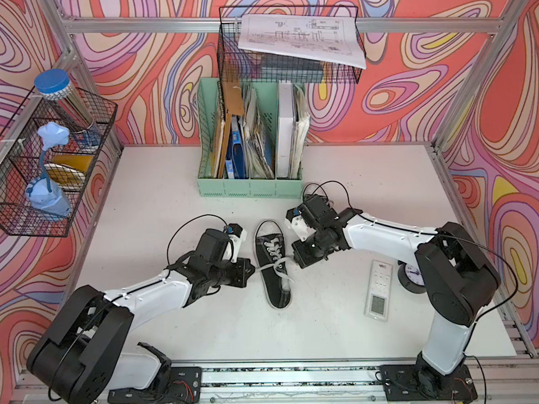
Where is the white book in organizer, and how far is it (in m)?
(282, 171), 1.101 m
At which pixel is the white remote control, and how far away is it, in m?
(377, 297), 0.858 m
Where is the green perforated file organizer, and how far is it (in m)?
(207, 186), 1.040 m
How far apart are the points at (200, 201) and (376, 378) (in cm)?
66.6
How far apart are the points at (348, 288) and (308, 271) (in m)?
0.113
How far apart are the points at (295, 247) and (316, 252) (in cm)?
5.3
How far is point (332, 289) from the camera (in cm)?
89.5
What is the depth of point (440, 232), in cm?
52.9
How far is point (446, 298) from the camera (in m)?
0.492
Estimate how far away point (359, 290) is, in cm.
88.9
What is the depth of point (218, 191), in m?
1.061
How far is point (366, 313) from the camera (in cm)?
84.1
